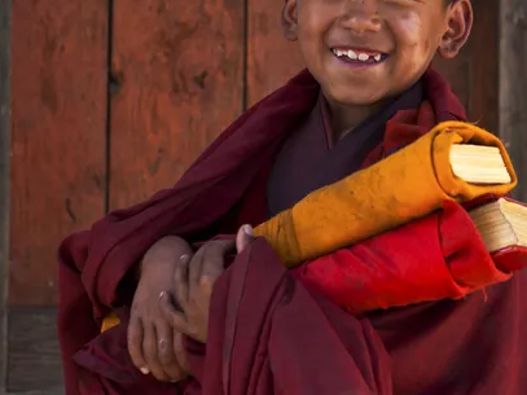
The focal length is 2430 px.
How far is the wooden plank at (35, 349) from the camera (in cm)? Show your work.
Edges: (35, 306), (35, 392)
Real size ≈ 17.3 cm
Size in pixels = 392 − 306 = 86 px
Distance = focal length × real size ÷ size in pixels = 2430 × 17.3 ÷ 86 = 488.8 cm
